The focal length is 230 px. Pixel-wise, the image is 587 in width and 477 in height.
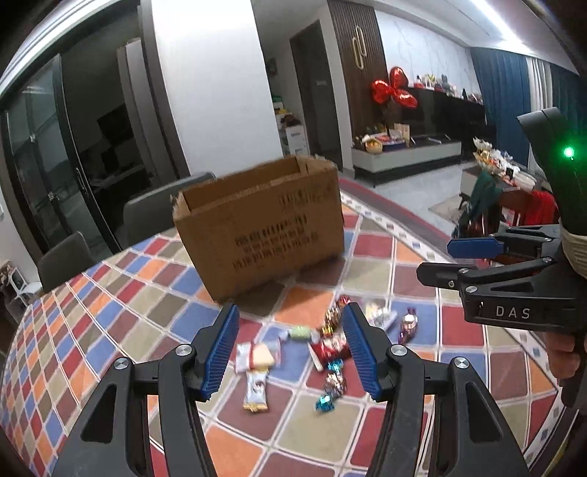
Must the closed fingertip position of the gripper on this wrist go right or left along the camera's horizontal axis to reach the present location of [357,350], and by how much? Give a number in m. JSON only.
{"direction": "right", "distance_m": 0.029}

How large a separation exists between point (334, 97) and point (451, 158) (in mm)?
1870

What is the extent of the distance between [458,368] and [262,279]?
0.986 ft

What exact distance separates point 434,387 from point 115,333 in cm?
46.5

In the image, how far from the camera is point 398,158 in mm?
2128

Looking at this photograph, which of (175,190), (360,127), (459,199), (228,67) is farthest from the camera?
(360,127)

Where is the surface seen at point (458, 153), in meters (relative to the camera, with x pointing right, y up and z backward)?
(2.531, 1.453, -2.476)

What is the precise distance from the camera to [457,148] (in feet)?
7.898

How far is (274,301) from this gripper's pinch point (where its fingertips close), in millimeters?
199

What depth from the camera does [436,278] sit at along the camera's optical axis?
0.453ft

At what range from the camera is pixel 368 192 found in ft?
1.771

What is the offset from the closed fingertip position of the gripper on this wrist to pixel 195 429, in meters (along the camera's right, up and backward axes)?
(-0.027, -0.016, 0.086)

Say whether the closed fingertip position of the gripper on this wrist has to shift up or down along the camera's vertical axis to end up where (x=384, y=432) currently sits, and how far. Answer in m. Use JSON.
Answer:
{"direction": "down", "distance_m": 0.017}

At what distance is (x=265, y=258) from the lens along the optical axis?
1.052ft

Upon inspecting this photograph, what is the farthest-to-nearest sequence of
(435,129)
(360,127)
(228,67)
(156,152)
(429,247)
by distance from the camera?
(435,129), (360,127), (156,152), (228,67), (429,247)

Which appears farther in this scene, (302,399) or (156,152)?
(156,152)

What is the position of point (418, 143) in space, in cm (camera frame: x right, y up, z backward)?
(157.5, 131.7, -225.3)

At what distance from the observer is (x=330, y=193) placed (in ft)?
0.999

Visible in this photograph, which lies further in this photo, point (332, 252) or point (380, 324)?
point (332, 252)

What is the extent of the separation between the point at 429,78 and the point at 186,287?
11.784 ft

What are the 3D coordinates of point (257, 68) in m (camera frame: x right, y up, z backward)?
(-0.196, 1.067, -1.004)

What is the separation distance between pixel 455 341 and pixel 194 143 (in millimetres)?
1389

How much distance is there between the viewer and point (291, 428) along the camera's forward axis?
176mm

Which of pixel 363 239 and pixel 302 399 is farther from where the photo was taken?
pixel 363 239

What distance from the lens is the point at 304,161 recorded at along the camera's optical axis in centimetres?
38.8

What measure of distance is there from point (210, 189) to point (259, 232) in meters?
0.157

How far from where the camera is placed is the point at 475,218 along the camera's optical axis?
44.1 cm
